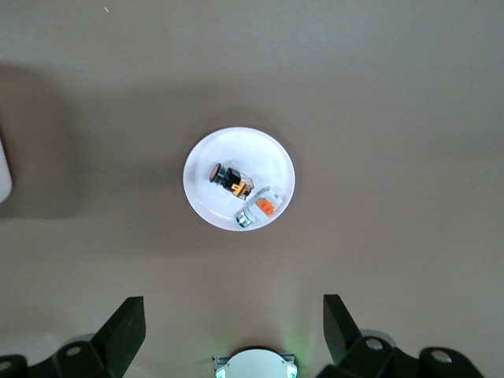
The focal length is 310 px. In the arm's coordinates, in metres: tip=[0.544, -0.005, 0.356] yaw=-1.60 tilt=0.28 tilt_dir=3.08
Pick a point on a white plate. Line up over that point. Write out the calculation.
White plate: pixel (247, 150)
Spot straight below the gripper: (246, 142)
Error right in the picture ≈ 0.001 m
Error up in the picture ≈ -0.013 m
Picture right, in the arm's axes = (cos(yaw), sin(yaw)) = (cos(-1.60), sin(-1.60)) = (-0.029, -1.000)
Picture up, in the arm's axes = (-sin(yaw), cos(yaw)) = (1.000, -0.029)
Move = error right × picture right + error up × picture up = 0.001 × (-0.029, -1.000) + (-0.013) × (1.000, -0.029) = (-0.013, -0.001) m
Goal = tip + move = (0.544, -0.005) + (-0.013, -0.001) = (0.531, -0.006) m
Length of the move = √((-0.013)² + (-0.001)²) = 0.013 m
Lined up before the move (within 0.02 m)? 0.013 < 0.02, so yes
